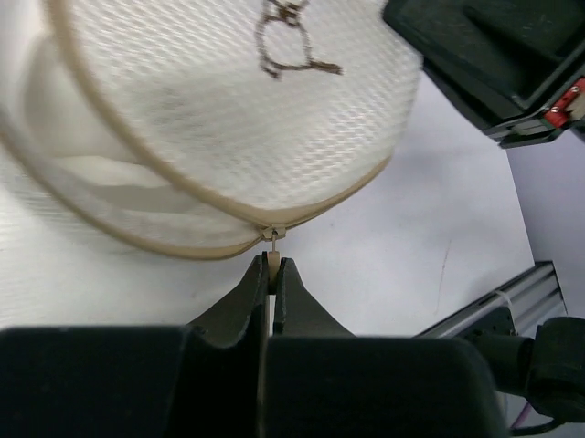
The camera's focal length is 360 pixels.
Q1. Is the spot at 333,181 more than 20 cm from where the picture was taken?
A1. No

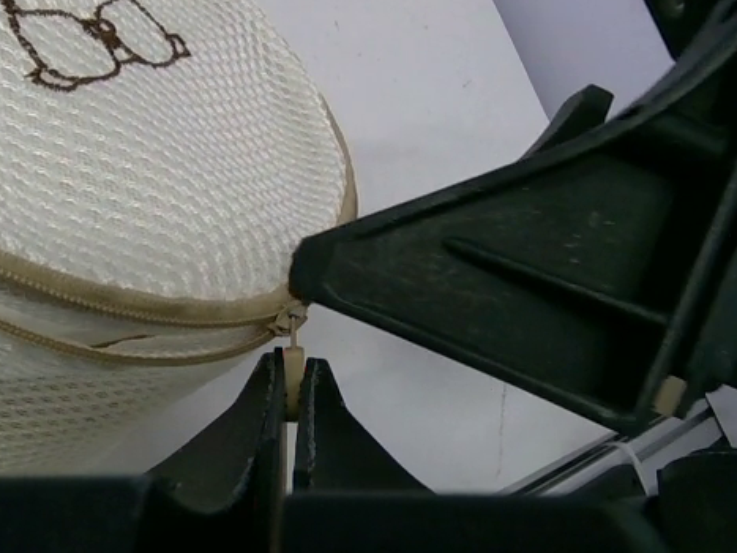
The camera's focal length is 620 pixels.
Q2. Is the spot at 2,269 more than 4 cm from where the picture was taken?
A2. Yes

